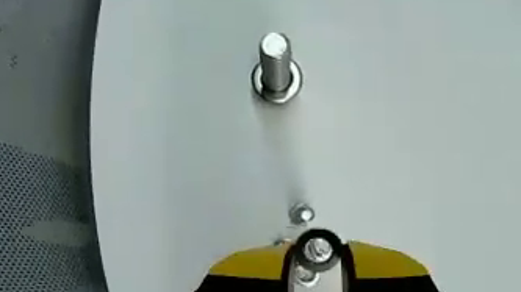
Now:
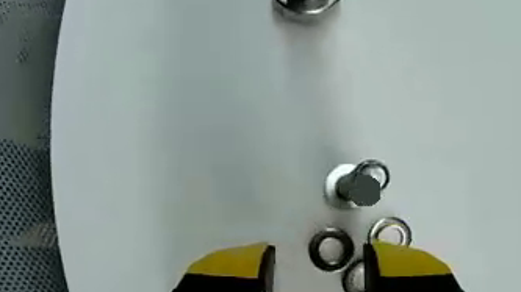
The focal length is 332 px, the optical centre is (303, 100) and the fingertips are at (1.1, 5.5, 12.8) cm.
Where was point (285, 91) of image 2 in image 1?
[261, 154]
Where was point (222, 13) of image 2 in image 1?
[216, 92]
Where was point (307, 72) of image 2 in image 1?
[276, 143]
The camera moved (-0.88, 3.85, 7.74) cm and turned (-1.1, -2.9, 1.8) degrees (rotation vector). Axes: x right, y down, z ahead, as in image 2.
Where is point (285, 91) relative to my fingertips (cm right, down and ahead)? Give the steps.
Same point in image 1: (261, 154)
Lens distortion: small
Corrected for the turn = (261, 154) rotated by (1.1, 2.9, -1.8) degrees = (280, 148)
Parallax in y = 148 − 91 = 57 px
Pixels from centre = 148 − 100 = 48 px
Depth = (focal length × move down − pixels from centre × move ahead) / parallax = (332 × 3.85 − 48 × 7.74) / 57 = (1278.2 − 371.52) / 57 = 906.68 / 57 = 15.9 cm
Right of the camera = (x − centre x) × depth / focal length = (285 − 303) × 15.9 / 332 = -0.9 cm
Down from the camera = (y − centre y) × depth / focal length = (91 − 100) × 15.9 / 332 = -0.4 cm
From the fingertips = (right, down, depth) − fingertips = (-0.9, -0.4, 15.9) − (1.1, 5.5, 12.8) = (-2.0, -5.9, 3.1) cm
If I closed now, would that point be between the fingertips? no
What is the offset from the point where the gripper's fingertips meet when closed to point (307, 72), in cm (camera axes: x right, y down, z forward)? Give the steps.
Same point in image 1: (276, 143)
Lens distortion: small
Corrected for the turn = (276, 143) rotated by (1.1, 2.9, -1.8) degrees = (294, 137)
Parallax in y = 137 − 72 = 65 px
Pixels from centre = 137 − 100 = 37 px
Depth = (focal length × move down − pixels from centre × move ahead) / parallax = (332 × 3.85 − 37 × 7.74) / 65 = (1278.2 − 286.38) / 65 = 991.82 / 65 = 15.3 cm
Right of the camera = (x − centre x) × depth / focal length = (307 − 303) × 15.3 / 332 = 0.2 cm
Down from the camera = (y − centre y) × depth / focal length = (72 − 100) × 15.3 / 332 = -1.3 cm
From the fingertips = (right, down, depth) − fingertips = (0.2, -1.3, 15.3) − (1.1, 5.5, 12.8) = (-0.9, -6.8, 2.5) cm
If I closed now, would that point be between the fingertips? no
